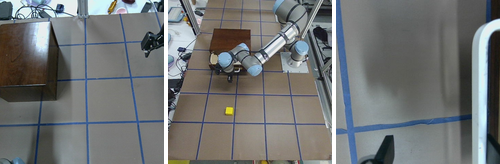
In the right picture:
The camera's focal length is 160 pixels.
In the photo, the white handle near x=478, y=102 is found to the right of the gripper.
